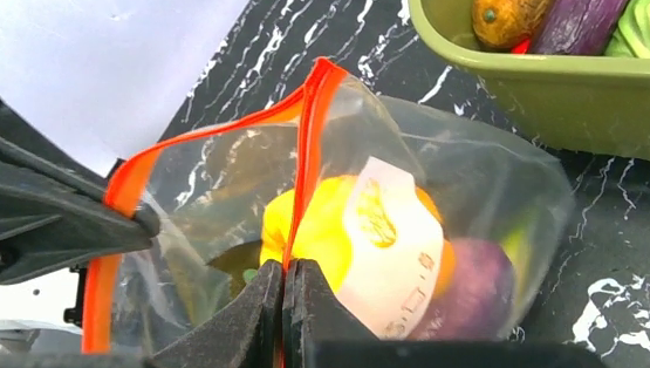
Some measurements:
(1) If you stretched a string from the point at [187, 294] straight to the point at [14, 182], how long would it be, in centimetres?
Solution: Approx. 8.1 centimetres
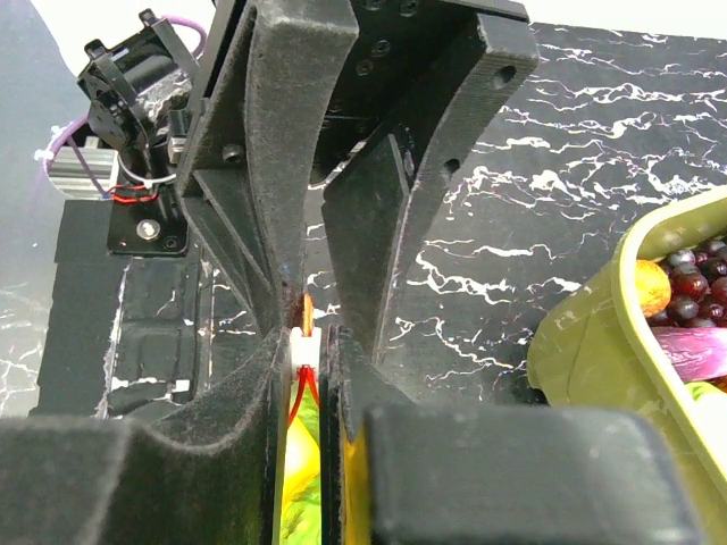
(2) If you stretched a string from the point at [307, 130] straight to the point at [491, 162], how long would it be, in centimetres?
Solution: Approx. 45.9 centimetres
